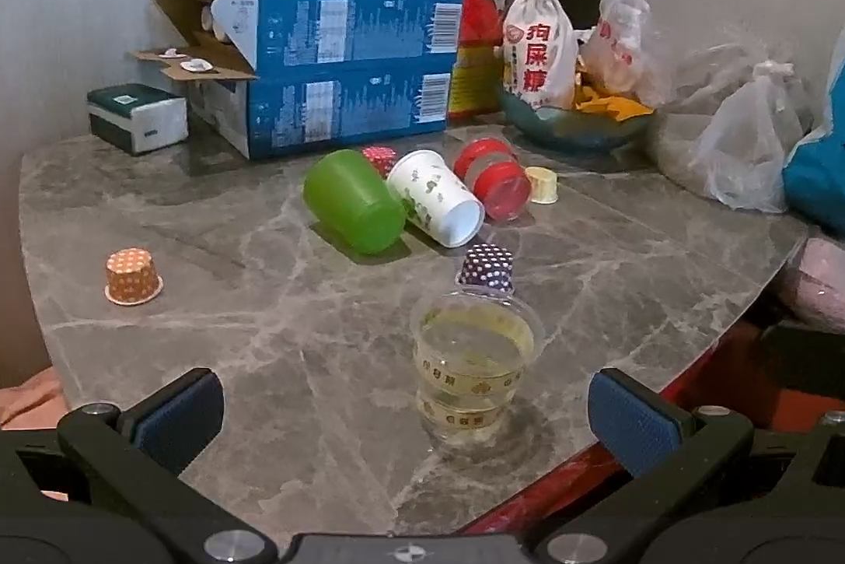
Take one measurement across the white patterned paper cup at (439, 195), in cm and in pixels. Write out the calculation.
Actual span ≈ 5.9 cm
Edge pixels: (410, 220), (459, 179)
Span in pixels = sqrt((459 - 410)^2 + (220 - 179)^2) = 64 px
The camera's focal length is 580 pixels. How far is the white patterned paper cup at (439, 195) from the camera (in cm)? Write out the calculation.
Distance from the camera = focal length * actual span / span in pixels = 580 * 5.9 / 64 = 53.5 cm
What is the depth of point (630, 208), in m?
0.649
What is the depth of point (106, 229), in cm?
51.6
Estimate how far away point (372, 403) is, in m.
0.356
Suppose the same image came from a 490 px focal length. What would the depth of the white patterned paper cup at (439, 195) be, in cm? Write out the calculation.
Distance from the camera = focal length * actual span / span in pixels = 490 * 5.9 / 64 = 45.2 cm
